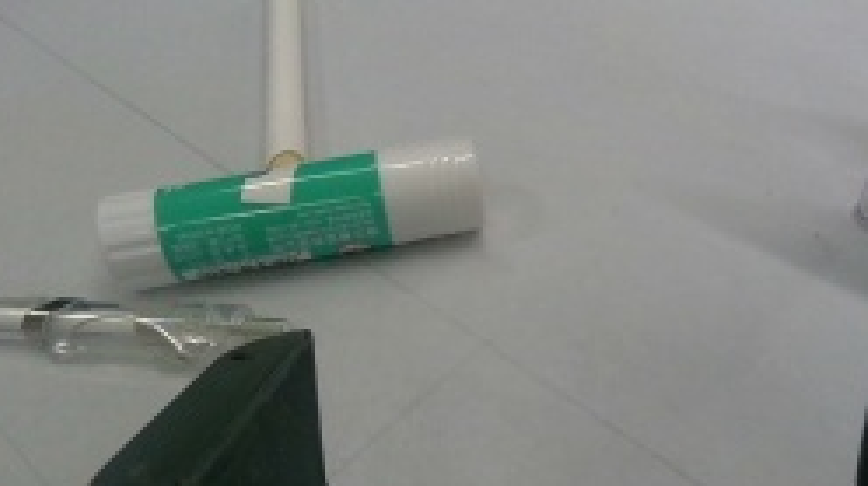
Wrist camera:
With the gripper camera view in mind, would the glue stick near [372, 201] be narrower than 39 millimeters? Yes or no? Answer: Yes
From the white stick near [285, 145], in which camera directions and by how much does the glue stick near [372, 201] lie? Left/right, up/down, forward/back please. Give it in millimetres. Answer: Right: 34 millimeters, then down: 24 millimeters, then back: 38 millimeters
